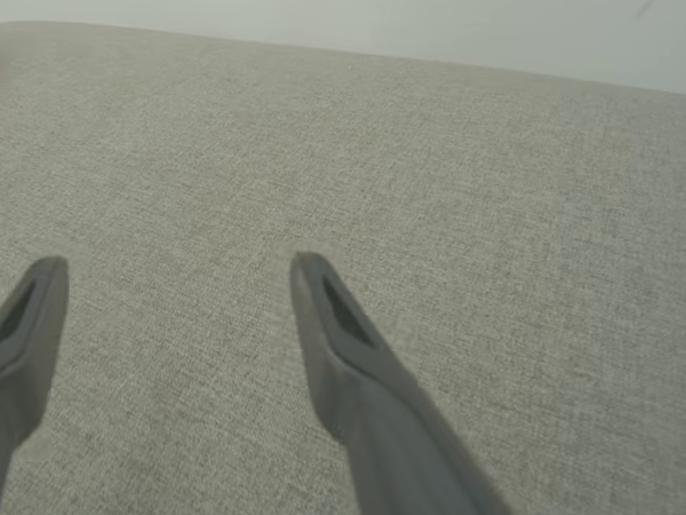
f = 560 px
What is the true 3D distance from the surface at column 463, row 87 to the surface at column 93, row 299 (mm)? 239 millimetres.
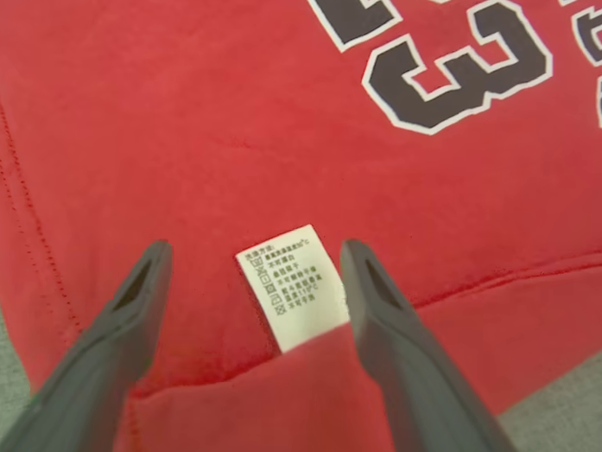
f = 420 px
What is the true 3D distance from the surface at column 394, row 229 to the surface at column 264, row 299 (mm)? 52 millimetres.
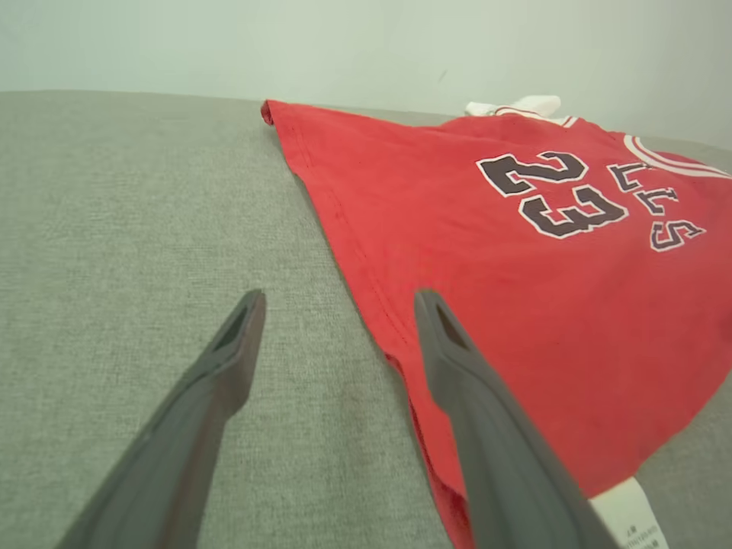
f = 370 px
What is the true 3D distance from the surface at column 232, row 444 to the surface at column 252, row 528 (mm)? 31 millimetres.
